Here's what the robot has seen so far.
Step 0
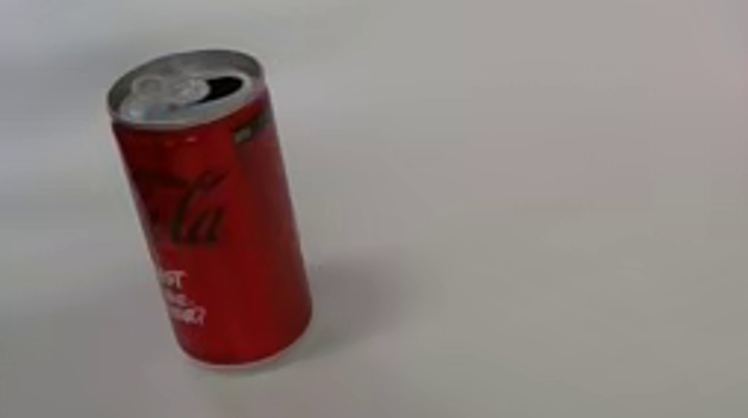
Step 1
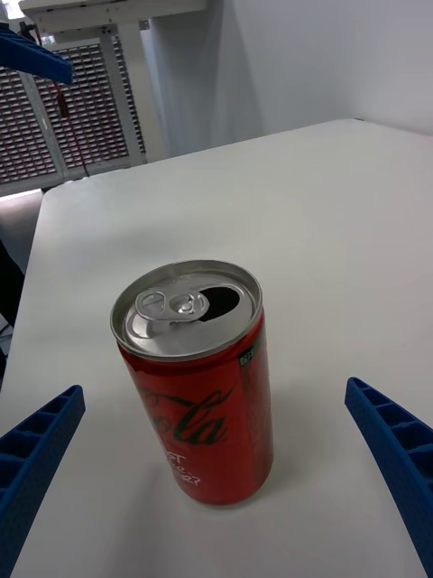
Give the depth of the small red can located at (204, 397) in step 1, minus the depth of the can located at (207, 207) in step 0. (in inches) -10.3 inches
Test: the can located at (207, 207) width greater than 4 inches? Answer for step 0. no
